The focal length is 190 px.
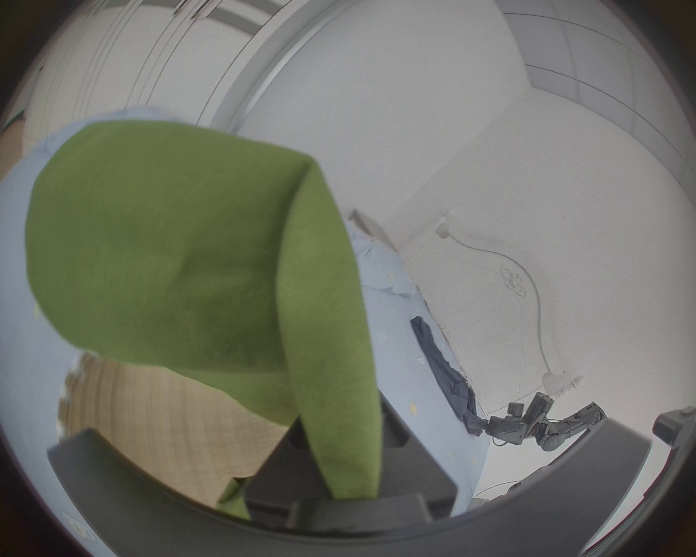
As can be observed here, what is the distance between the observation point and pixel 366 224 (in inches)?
59.89

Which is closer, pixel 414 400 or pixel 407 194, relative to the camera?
pixel 414 400

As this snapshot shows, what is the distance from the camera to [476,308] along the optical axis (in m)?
1.03

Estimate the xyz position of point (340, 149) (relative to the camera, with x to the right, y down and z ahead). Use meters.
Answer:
(-0.056, -0.971, 1.246)

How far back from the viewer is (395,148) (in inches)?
52.85

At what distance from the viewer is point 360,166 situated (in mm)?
1395

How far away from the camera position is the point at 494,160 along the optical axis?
3.790ft

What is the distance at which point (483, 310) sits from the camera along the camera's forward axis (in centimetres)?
99.9

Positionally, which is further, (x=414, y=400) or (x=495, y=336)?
(x=495, y=336)

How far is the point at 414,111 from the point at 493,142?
786mm

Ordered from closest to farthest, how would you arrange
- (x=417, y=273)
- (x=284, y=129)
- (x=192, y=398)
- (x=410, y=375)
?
(x=192, y=398), (x=410, y=375), (x=284, y=129), (x=417, y=273)

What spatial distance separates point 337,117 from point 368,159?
415 millimetres

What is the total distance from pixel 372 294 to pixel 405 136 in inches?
54.43

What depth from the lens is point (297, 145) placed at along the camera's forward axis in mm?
1135

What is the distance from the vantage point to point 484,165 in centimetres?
122.0

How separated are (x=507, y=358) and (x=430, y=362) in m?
0.58

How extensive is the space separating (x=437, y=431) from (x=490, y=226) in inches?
50.75

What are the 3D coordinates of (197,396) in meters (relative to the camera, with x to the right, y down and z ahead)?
(-0.191, 0.149, 0.174)

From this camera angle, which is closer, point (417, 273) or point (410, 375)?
point (410, 375)

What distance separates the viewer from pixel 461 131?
4.223 ft

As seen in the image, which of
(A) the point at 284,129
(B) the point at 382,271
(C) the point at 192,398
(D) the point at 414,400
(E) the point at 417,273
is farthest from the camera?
(E) the point at 417,273

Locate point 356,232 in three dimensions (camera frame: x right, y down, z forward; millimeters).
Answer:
(41, -226, 902)

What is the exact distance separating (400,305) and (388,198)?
1.21m
